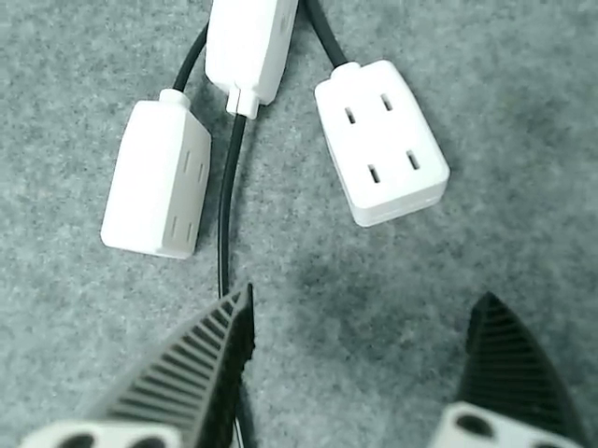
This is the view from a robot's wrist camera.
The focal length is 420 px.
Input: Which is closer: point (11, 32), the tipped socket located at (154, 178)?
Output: the tipped socket located at (154, 178)
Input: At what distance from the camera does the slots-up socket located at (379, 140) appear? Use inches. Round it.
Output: approx. 5 inches
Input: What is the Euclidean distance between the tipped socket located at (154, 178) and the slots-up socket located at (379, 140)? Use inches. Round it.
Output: approx. 3 inches
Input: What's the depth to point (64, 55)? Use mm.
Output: approx. 174 millimetres
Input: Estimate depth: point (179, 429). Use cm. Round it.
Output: approx. 8 centimetres
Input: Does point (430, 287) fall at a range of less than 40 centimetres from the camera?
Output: yes
